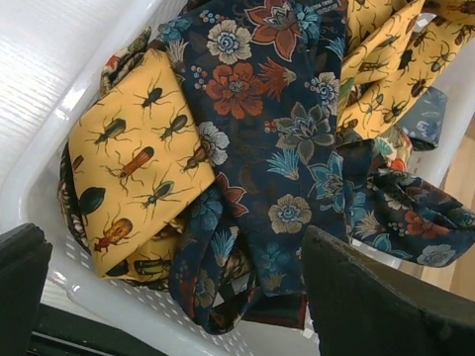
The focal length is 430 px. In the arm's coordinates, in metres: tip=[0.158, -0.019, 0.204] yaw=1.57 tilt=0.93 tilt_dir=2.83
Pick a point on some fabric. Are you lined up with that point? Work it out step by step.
Fabric: pixel (135, 139)
Where the gripper would land, going straight down: (117, 212)
Offset right in the image ~ 0.008 m
Offset up in the image ~ 0.038 m
Image right, in the arm's axes = (cos(yaw), sin(yaw)) = (cos(1.57), sin(1.57)) = (0.001, 1.000)
Image up, in the arm's axes = (-sin(yaw), cos(yaw)) = (-1.000, 0.001)
Move = offset right * image right + offset up * image up = 0.008 * (0.001, 1.000) + 0.038 * (-1.000, 0.001) = (-0.038, 0.008) m
Target = tip + move = (0.158, -0.019) + (-0.038, 0.008) = (0.120, -0.011) m
Length of the move = sqrt((-0.038)**2 + 0.008**2) = 0.039 m
Lined up (within 0.02 m)? 0.039 >= 0.02, so no
